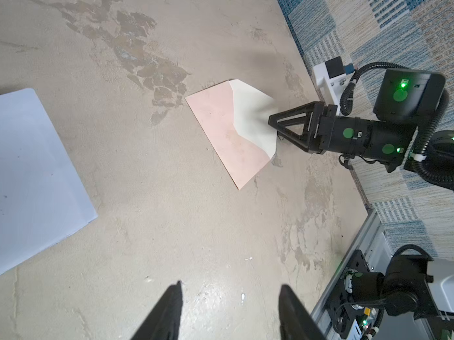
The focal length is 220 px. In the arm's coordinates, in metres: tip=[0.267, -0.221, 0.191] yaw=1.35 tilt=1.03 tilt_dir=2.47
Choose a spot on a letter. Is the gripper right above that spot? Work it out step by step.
Letter: pixel (6, 180)
Going straight down, the gripper lands at: (123, 287)
Error right in the picture ~ -0.111 m
Error up in the picture ~ 0.080 m
Picture right, in the arm's axes = (cos(yaw), sin(yaw)) = (cos(1.35), sin(1.35)) = (0.219, 0.976)
Picture up, in the arm's axes = (-sin(yaw), cos(yaw)) = (-0.976, 0.219)
Move = error right * picture right + error up * picture up = -0.111 * (0.219, 0.976) + 0.080 * (-0.976, 0.219) = (-0.102, -0.091) m
Goal = tip + move = (0.267, -0.221) + (-0.102, -0.091) = (0.165, -0.312) m
Distance to move = sqrt((-0.102)**2 + (-0.091)**2) = 0.137 m
Lined up (within 0.02 m)? 0.137 >= 0.02, so no
